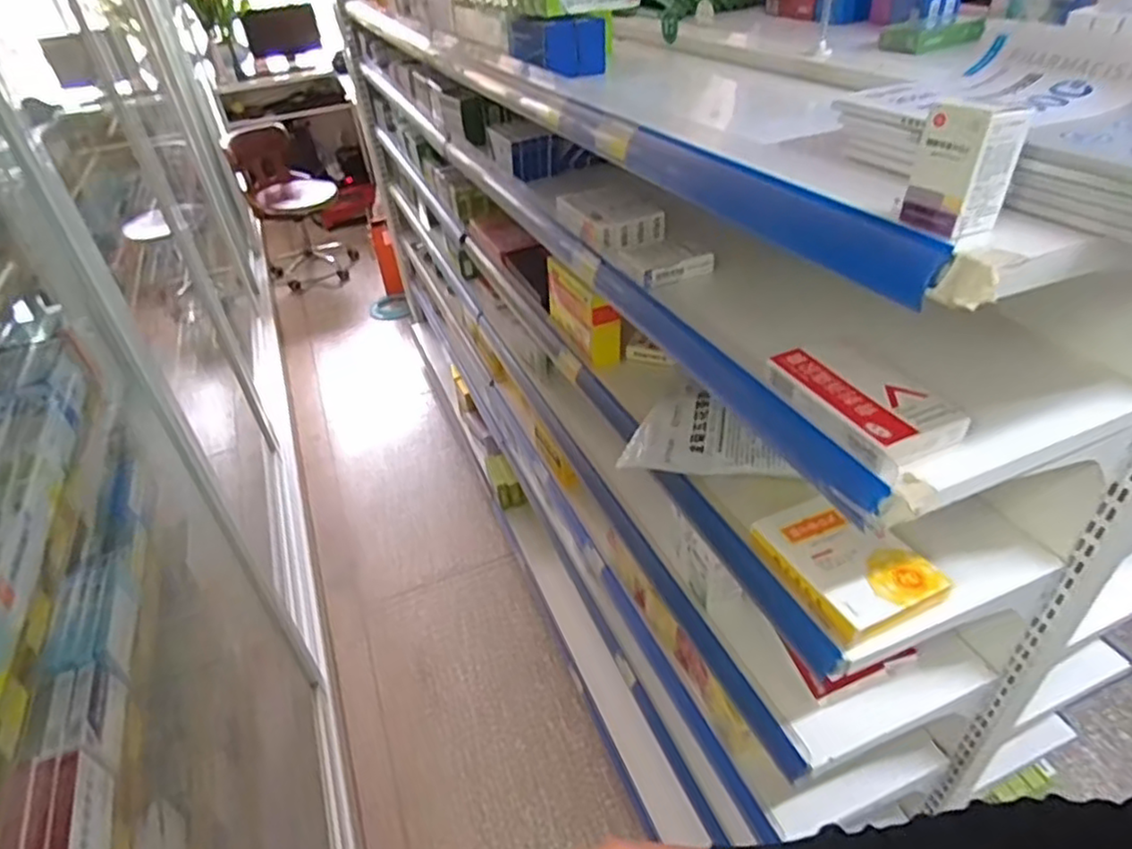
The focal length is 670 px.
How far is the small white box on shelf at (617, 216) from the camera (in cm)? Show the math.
Edge pixels: (559, 223), (664, 212)
True size ≈ 14.2 cm
Size in pixels = √((664 - 559)² + (223 - 212)²) = 106 px
Depth = focal length · true size / size in pixels = 670 · 14.2 / 106 = 89.8 cm
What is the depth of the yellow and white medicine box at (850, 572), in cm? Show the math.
Edge pixels: (749, 527), (952, 586)
True size ≈ 20.9 cm
Size in pixels = √((952 - 749)² + (586 - 527)²) = 211 px
Depth = focal length · true size / size in pixels = 670 · 20.9 / 211 = 66.4 cm
